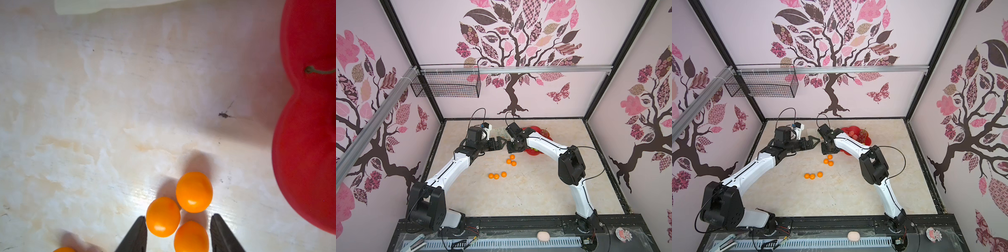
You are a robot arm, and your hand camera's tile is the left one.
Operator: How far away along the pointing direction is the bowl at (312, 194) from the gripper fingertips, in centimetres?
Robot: 1.3 centimetres
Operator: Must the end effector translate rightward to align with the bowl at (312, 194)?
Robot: Yes
